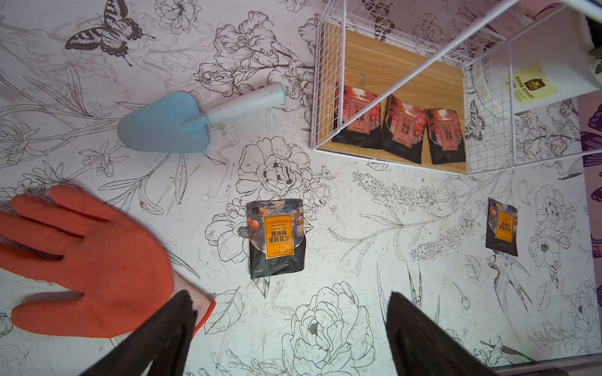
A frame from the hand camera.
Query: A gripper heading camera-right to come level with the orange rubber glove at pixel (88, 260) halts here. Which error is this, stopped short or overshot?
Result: Overshot.
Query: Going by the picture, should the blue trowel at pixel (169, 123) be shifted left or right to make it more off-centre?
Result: Left.
